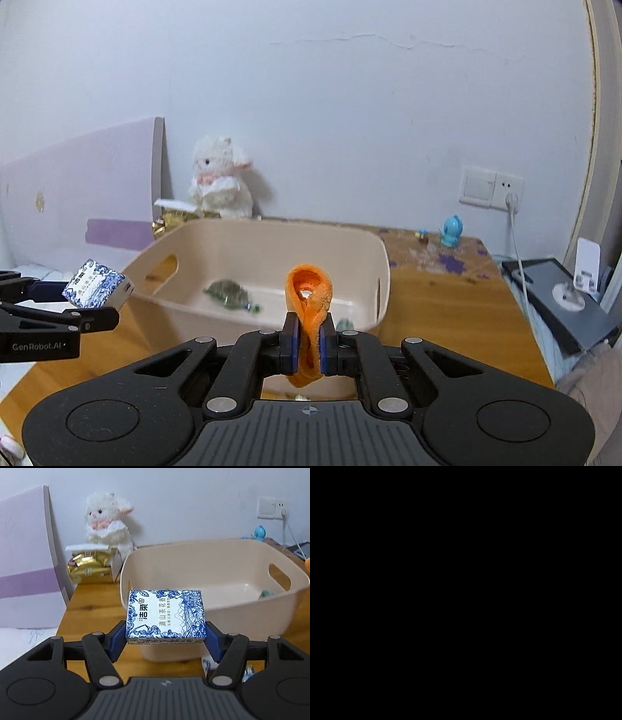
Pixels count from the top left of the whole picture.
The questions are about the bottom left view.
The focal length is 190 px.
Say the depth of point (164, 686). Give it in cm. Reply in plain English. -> In camera coordinates, point (164, 686) has a depth of 6.0 centimeters.
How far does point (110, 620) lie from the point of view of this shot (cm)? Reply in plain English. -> The distance between the lens and point (110, 620) is 38.7 centimeters.
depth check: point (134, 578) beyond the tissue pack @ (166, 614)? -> yep
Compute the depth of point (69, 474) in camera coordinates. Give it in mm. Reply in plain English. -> The distance from the camera to point (69, 474) is 516 millimeters.
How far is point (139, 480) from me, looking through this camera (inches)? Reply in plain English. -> In this image, the depth of point (139, 480) is roughly 22.0 inches.
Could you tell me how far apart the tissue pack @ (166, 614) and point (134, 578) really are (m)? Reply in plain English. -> The tissue pack @ (166, 614) and point (134, 578) sit about 0.236 meters from each other.
